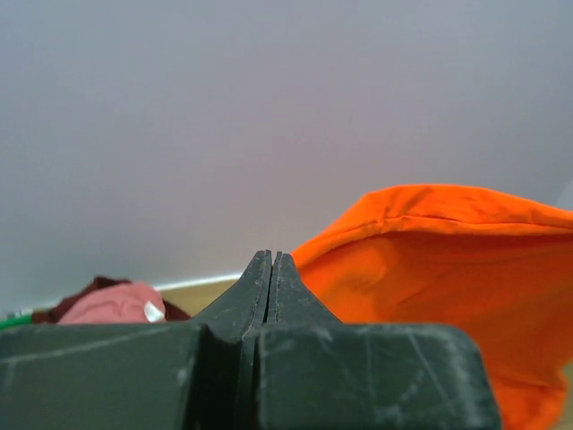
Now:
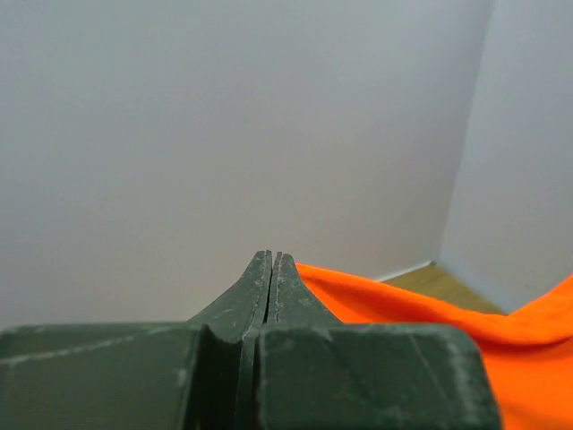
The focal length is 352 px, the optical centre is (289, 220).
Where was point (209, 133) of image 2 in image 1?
[275, 51]
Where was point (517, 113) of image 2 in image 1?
out of view
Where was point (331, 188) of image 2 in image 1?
[418, 140]
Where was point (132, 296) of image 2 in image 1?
[174, 232]
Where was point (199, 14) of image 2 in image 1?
out of view
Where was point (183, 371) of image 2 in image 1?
on the gripper
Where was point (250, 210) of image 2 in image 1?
[314, 154]
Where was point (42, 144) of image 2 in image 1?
[77, 45]
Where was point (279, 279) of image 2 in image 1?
on the gripper
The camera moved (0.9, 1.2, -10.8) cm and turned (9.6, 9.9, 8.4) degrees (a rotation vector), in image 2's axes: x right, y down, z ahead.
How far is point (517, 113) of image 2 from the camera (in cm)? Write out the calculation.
Same point in image 1: out of view, so can't triangulate
Estimated depth ≈ 74.9 cm
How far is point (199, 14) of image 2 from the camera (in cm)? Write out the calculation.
Same point in image 1: out of view, so can't triangulate
Estimated depth ≈ 49.3 cm
